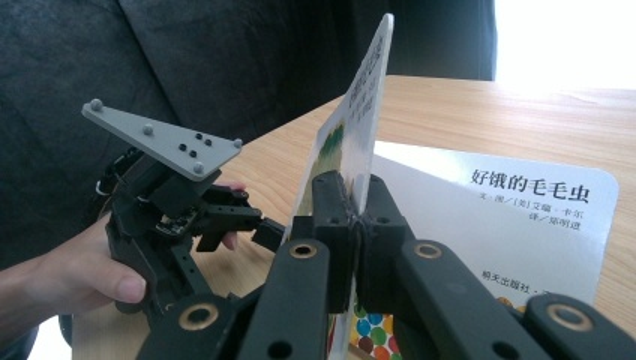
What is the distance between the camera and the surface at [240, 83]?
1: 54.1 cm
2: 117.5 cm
2
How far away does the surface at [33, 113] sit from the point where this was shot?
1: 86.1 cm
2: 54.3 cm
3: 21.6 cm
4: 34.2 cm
1
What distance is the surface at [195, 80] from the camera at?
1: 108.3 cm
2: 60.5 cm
1
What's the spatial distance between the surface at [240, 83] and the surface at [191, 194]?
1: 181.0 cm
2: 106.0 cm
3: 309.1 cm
2
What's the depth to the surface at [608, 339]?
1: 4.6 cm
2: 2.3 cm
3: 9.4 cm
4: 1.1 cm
1
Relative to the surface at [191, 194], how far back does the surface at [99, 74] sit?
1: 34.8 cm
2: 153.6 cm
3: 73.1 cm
3
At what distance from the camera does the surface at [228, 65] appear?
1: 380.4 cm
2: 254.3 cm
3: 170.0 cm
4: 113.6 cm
4
